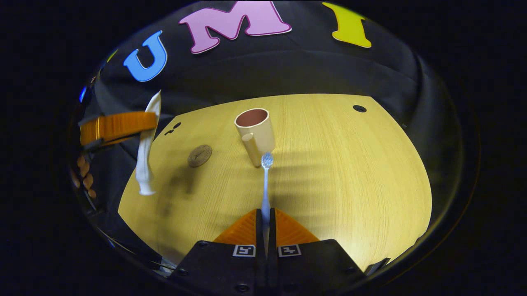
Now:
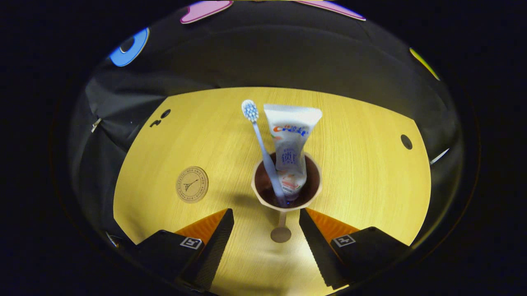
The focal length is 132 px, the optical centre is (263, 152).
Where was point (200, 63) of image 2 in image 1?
[204, 86]
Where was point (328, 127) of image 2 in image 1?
[289, 111]
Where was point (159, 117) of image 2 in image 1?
[172, 128]
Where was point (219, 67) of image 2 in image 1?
[216, 88]
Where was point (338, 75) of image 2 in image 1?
[290, 79]
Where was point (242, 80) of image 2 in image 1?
[232, 96]
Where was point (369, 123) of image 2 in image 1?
[322, 104]
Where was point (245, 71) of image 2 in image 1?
[233, 89]
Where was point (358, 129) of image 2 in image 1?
[312, 108]
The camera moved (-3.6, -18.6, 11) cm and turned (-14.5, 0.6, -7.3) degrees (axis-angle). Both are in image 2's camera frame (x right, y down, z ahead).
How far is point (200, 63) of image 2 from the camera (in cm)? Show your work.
Match in image 1: (204, 86)
Lens distortion: too large to triangulate
Estimated depth ≈ 25.9 cm
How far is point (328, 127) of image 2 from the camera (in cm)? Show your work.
Match in image 1: (289, 111)
Lens distortion: too large to triangulate
Estimated depth ≈ 27.1 cm
